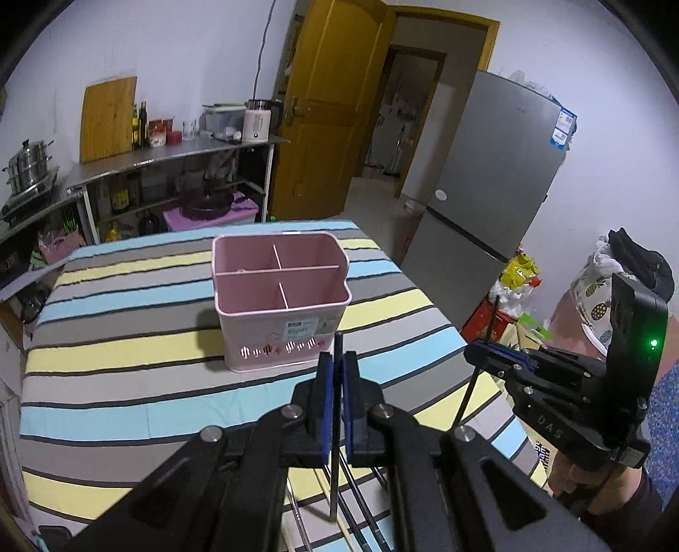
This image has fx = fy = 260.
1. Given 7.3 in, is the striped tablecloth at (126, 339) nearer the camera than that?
No.
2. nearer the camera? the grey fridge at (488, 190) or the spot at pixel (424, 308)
The spot at pixel (424, 308).
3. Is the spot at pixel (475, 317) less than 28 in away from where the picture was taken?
No.
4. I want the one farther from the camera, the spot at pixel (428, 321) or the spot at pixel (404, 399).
The spot at pixel (428, 321).
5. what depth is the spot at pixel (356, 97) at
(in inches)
60.2 in.
